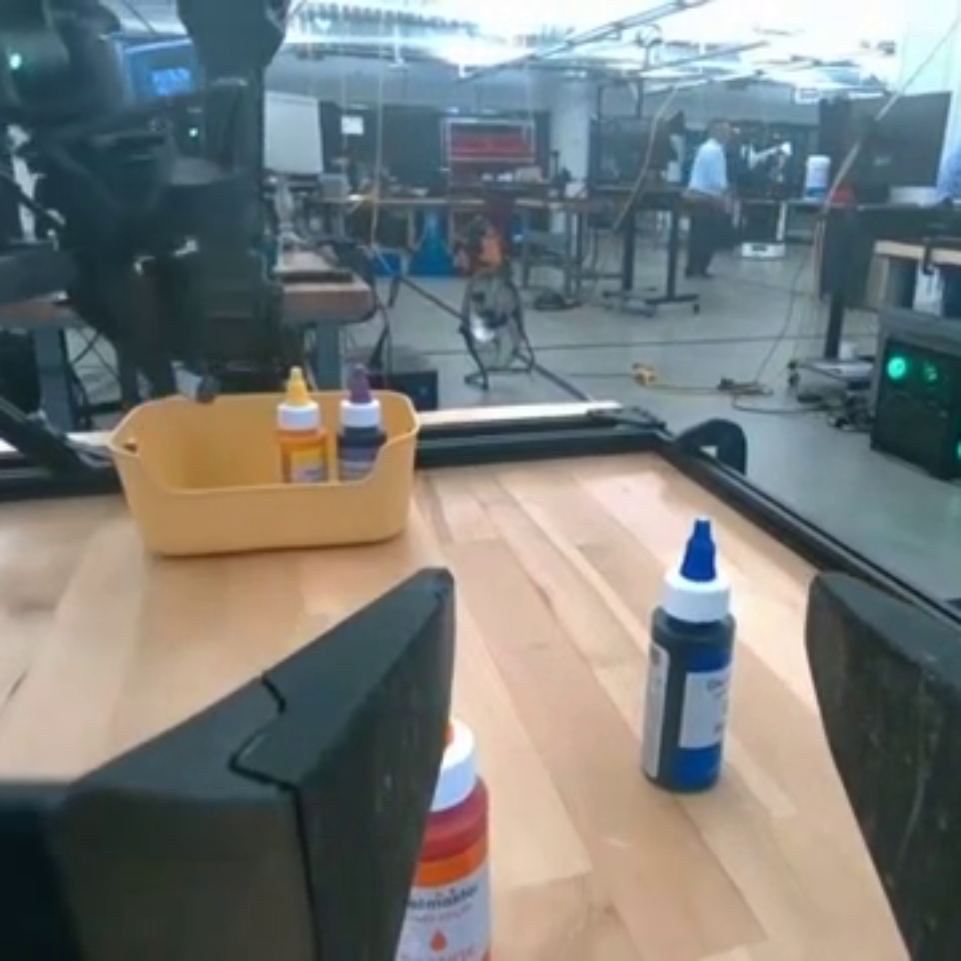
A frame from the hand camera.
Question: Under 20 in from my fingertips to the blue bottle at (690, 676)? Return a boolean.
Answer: true

